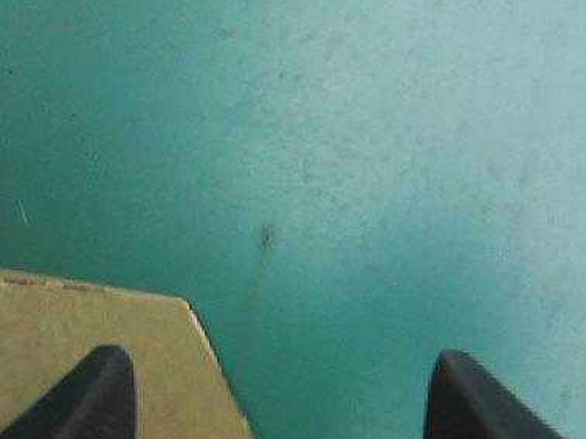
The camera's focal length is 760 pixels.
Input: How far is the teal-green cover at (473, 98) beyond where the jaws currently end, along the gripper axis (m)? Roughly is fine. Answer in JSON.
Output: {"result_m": 0.16}
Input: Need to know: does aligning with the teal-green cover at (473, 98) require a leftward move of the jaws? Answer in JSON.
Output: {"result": false}
